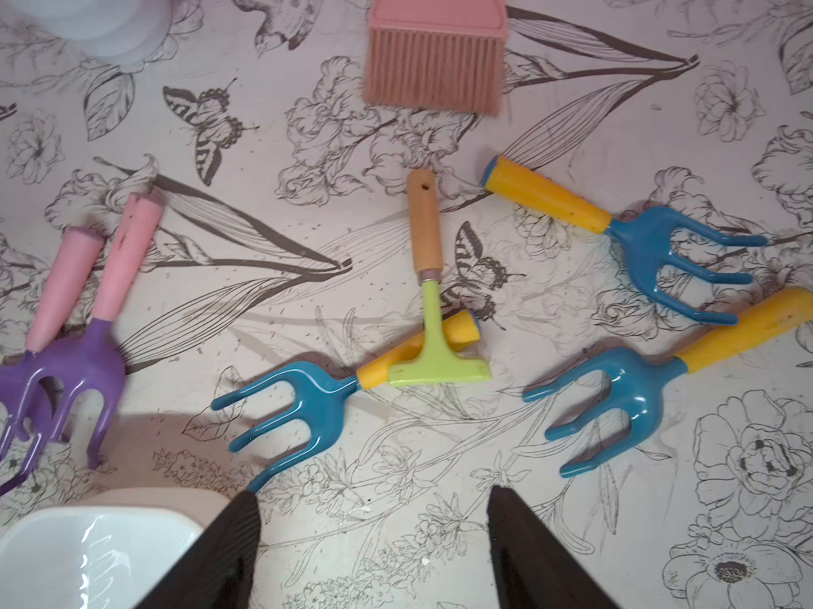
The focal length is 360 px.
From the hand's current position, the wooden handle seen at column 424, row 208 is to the right.
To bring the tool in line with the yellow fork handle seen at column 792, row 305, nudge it right.
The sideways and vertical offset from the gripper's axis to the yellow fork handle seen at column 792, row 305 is 31 centimetres to the right and 3 centimetres down.
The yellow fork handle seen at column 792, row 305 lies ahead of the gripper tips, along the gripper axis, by 17 centimetres.
